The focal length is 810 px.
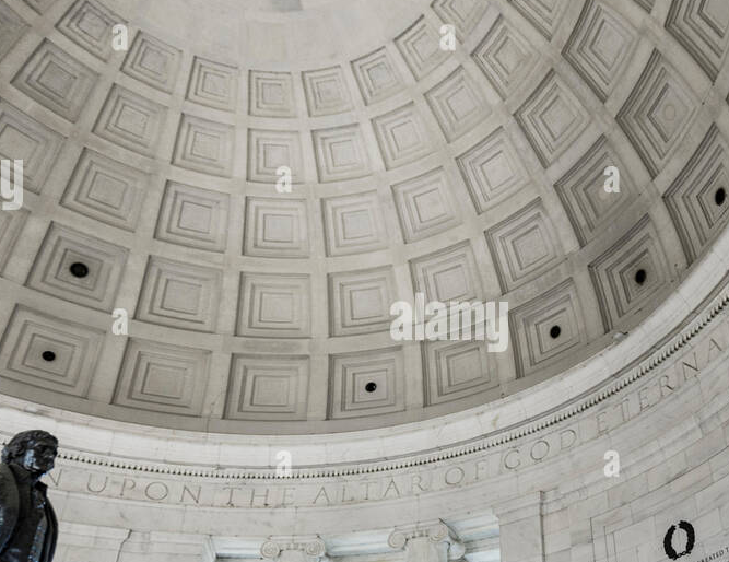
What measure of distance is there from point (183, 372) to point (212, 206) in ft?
13.7

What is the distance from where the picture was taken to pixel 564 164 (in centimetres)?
1789

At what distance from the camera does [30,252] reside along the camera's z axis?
19.6 metres

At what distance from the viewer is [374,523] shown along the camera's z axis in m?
16.2

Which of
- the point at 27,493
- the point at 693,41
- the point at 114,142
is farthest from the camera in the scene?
the point at 114,142

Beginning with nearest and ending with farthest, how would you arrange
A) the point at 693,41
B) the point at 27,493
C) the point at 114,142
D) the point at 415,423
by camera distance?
the point at 27,493 < the point at 693,41 < the point at 415,423 < the point at 114,142

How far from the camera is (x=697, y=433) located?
12168mm

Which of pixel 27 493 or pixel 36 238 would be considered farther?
pixel 36 238

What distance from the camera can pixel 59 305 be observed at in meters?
19.6

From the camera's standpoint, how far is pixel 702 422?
1214 centimetres

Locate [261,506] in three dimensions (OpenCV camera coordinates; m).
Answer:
(-2.16, 4.80, 17.13)

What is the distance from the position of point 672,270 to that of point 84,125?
13617 mm

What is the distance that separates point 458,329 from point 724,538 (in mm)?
8958

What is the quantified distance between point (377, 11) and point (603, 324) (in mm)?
8856

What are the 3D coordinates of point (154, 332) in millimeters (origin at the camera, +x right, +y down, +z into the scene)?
(-4918, 1296, 19905)

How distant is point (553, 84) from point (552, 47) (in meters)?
0.75

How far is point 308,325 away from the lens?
20.2m

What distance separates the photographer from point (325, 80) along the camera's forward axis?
66.8 ft

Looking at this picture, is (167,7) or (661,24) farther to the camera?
(167,7)

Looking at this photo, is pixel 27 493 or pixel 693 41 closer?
pixel 27 493

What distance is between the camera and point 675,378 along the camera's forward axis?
13.0 m

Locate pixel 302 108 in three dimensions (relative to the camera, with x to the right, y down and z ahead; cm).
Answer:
(-144, -409, 2059)

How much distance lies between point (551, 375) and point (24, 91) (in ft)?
43.6
